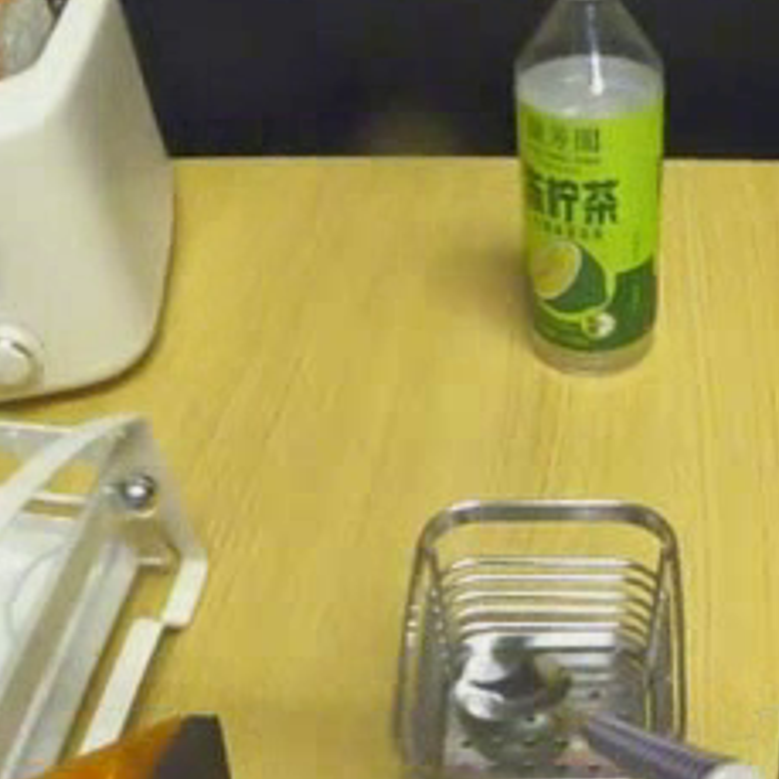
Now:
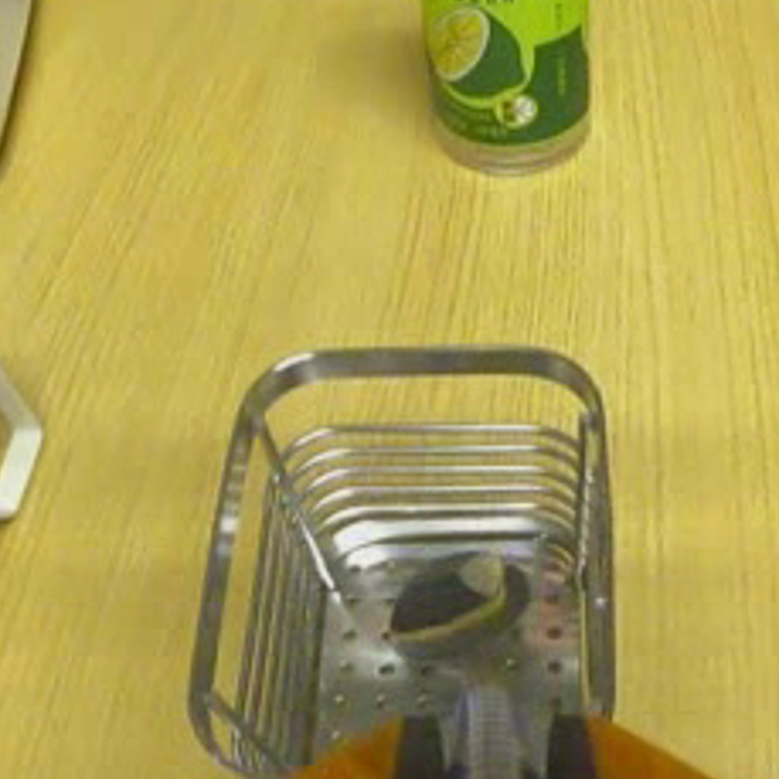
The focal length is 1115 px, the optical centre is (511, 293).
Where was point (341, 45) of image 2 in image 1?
[447, 259]
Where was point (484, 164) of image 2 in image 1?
[569, 367]
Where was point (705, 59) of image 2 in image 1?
[751, 279]
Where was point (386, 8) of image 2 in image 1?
[485, 229]
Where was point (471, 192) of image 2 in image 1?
[557, 389]
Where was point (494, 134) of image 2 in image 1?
[578, 342]
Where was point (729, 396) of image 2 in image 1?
[764, 550]
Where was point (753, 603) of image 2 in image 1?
out of view
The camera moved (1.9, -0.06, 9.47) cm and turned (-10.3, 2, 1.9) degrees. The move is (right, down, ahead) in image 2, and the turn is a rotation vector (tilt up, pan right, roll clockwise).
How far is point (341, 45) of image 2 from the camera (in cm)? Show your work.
Same point in image 1: (447, 259)
Lens distortion: too large to triangulate
Depth by eye ≈ 48.5 cm
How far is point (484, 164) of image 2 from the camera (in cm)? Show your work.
Same point in image 1: (569, 367)
Lens distortion: too large to triangulate
Depth by eye ≈ 40.8 cm
